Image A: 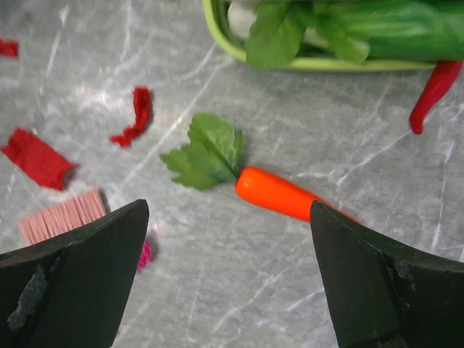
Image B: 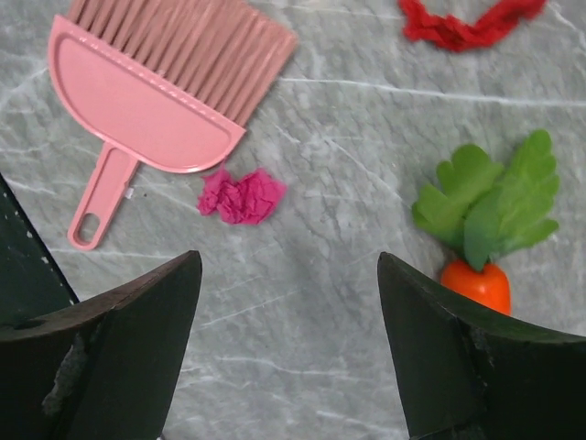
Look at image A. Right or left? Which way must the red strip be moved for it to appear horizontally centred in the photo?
Right
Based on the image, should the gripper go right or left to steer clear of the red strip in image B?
Left
